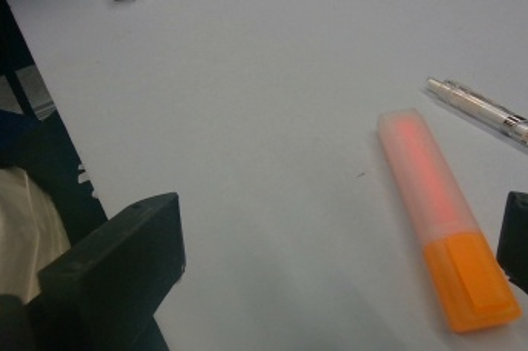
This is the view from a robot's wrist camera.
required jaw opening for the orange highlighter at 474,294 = 2.7 cm
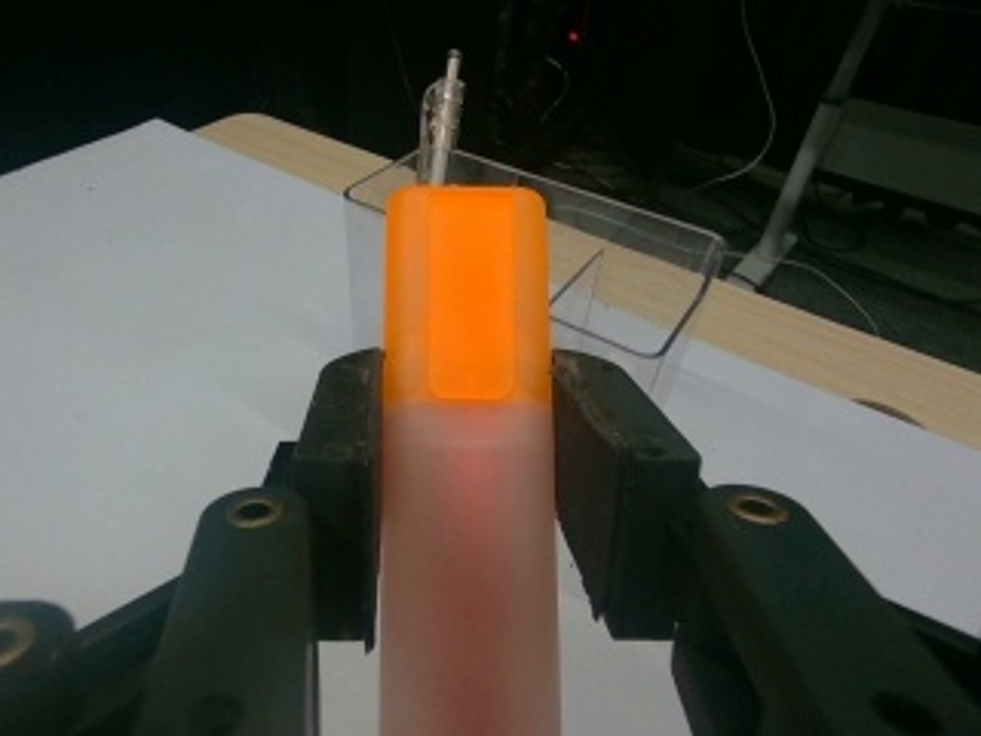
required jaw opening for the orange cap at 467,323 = 2.3 cm
